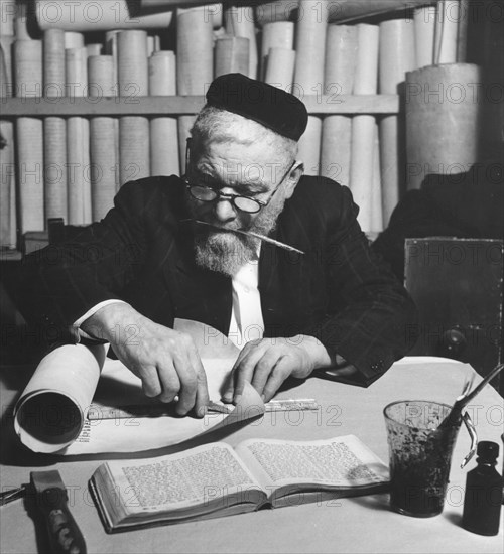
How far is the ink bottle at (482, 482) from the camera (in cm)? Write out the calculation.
Opposite edges: (489, 441), (479, 535)
Physical span ≈ 12.0 cm
Apparent span = √((489 − 479)² + (535 − 441)²) = 95 px
Focal length ≈ 680 px
Depth = focal length × physical span / apparent span = 680 × 12.0 / 95 = 85.9 cm
